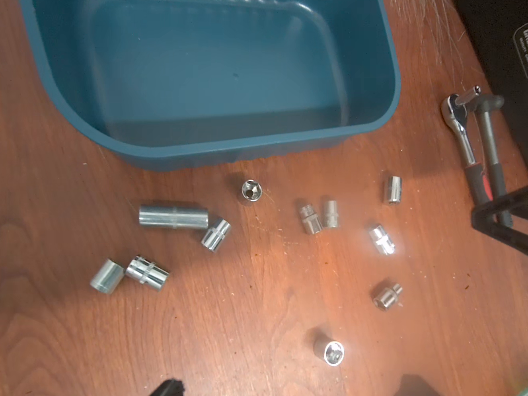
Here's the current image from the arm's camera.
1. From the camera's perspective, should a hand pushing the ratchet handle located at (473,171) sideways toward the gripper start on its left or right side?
Right
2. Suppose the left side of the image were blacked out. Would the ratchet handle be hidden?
No
